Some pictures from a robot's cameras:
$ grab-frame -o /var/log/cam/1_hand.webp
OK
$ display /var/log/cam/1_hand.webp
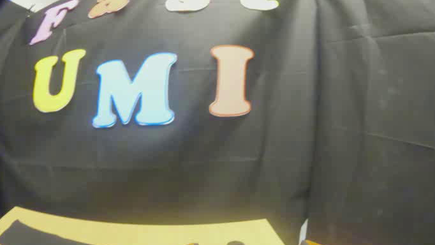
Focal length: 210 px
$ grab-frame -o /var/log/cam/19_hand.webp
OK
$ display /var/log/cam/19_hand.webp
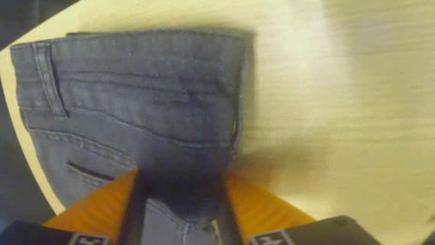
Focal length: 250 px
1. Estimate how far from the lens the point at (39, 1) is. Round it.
Approx. 0.43 m.
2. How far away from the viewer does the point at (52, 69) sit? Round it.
Approx. 0.12 m.
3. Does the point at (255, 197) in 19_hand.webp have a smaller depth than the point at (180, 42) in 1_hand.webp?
Yes.
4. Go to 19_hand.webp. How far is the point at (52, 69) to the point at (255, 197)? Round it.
Approx. 0.14 m.
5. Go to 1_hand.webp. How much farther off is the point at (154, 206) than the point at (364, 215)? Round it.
Approx. 0.26 m.
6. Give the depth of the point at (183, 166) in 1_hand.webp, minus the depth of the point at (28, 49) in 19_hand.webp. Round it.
0.64 m.
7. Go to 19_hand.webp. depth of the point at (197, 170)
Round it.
Approx. 0.13 m.
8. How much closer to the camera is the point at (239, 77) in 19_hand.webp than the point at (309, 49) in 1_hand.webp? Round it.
0.60 m.
